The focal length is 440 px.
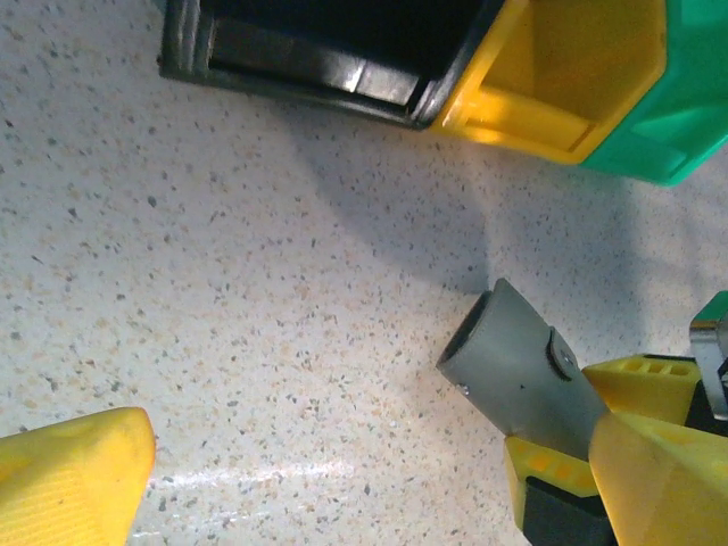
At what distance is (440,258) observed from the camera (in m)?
0.257

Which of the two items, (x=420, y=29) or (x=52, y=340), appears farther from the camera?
(x=420, y=29)

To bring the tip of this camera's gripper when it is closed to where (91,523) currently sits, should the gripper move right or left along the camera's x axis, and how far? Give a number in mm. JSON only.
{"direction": "left", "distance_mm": 48}

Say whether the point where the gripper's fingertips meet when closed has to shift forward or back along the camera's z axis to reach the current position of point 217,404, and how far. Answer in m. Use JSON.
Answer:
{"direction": "forward", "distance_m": 0.099}

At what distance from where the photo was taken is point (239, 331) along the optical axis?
0.647 feet

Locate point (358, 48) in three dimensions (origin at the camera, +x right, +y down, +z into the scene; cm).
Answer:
(-0.2, -9.0, 17.7)

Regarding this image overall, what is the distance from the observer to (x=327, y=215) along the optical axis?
21.9 cm

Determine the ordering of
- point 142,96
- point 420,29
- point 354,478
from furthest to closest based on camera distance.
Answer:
point 354,478 > point 420,29 > point 142,96

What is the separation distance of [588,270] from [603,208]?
52 mm

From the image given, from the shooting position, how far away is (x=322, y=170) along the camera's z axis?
0.714 ft

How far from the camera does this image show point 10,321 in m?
0.155

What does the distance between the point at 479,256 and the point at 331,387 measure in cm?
12.1

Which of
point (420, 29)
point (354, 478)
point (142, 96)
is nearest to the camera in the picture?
point (142, 96)

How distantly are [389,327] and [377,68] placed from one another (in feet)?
0.416

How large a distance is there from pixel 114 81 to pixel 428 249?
0.551 ft

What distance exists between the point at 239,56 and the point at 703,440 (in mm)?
173

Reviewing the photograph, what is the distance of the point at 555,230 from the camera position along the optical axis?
1.019ft

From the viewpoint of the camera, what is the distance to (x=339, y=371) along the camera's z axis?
22.3cm

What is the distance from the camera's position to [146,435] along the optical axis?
0.092m

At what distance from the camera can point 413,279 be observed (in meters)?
0.246

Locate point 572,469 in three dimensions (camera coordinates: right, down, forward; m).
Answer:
(0.091, 0.086, 0.192)

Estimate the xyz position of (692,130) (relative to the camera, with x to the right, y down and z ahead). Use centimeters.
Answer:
(23.9, -10.3, 31.9)

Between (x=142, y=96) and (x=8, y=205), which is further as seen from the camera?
(x=142, y=96)

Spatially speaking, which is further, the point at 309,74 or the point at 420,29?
the point at 420,29

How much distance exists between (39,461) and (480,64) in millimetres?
200

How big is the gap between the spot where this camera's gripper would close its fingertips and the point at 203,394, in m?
0.120

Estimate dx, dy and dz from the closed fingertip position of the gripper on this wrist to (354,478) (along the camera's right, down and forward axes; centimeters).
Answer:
(-0.6, 7.2, 13.4)
